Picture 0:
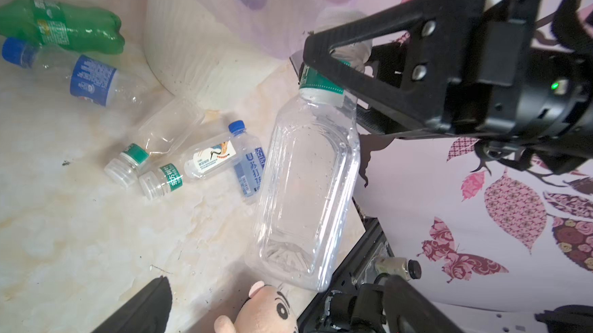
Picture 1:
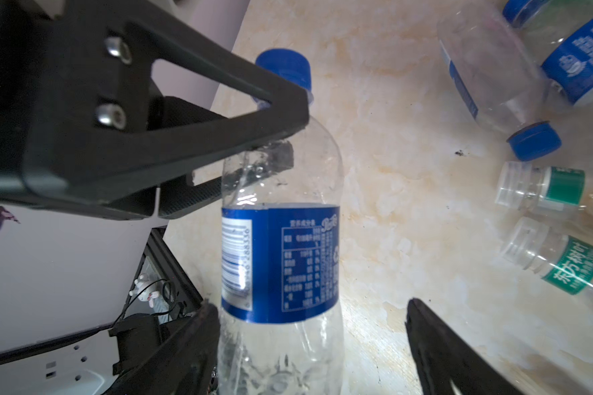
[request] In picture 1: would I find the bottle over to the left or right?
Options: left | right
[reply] right
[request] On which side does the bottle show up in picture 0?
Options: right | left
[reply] left
